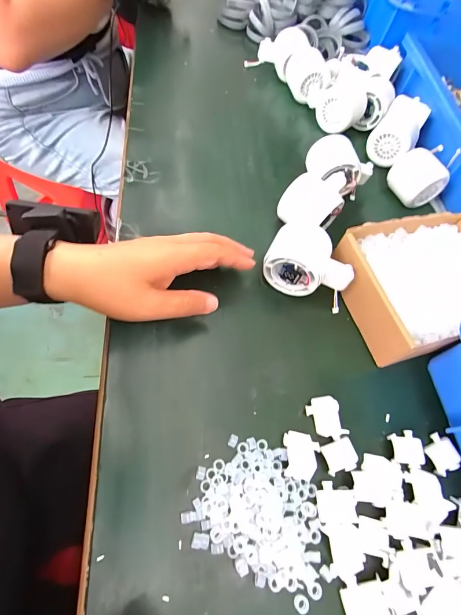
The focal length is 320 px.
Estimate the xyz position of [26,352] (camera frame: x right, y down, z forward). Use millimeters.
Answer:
(-631, 141, 1001)

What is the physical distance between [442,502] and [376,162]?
0.426m

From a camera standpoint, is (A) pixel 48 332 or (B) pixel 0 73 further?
(A) pixel 48 332

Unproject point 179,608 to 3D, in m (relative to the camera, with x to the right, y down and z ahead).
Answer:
(-0.033, 0.194, 0.208)

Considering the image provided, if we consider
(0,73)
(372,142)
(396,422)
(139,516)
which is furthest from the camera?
(0,73)

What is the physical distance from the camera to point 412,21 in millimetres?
532

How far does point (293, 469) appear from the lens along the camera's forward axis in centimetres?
25.4

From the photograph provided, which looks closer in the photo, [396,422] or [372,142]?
[396,422]

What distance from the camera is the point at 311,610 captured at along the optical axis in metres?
0.220

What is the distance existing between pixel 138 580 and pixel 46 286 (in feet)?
0.687

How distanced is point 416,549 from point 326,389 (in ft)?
0.420

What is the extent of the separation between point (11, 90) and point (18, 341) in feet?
2.372

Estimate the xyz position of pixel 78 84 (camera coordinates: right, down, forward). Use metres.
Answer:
(-0.276, -0.405, 0.585)

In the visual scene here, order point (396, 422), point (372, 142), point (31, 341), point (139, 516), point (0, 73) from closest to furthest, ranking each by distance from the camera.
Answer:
point (139, 516) < point (396, 422) < point (372, 142) < point (0, 73) < point (31, 341)

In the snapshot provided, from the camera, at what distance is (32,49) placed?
1.390ft

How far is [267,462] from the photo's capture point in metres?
0.254

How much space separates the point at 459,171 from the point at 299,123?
0.250 m

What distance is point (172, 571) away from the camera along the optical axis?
0.216 meters

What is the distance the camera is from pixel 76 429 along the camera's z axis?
372mm

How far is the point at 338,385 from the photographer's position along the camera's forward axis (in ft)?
1.000

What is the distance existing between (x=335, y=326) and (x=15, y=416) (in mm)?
368

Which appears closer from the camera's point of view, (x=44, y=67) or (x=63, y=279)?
(x=63, y=279)

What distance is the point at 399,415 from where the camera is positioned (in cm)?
29.9
